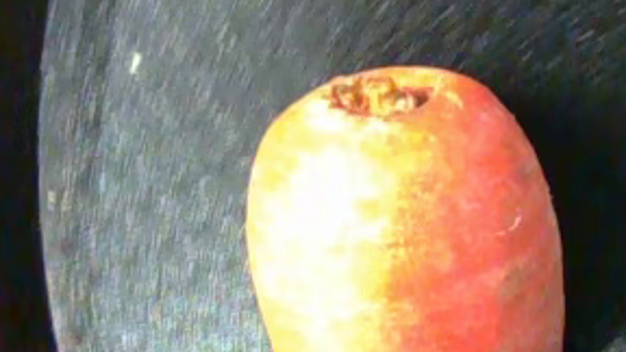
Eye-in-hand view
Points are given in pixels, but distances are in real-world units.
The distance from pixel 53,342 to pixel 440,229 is 7 cm.
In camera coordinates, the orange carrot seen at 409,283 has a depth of 7 cm.
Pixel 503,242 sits 7 cm from the camera.
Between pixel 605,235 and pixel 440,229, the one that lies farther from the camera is pixel 605,235.
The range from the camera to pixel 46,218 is 11 cm.
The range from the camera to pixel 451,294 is 7 cm.
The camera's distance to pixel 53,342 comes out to 12 cm.
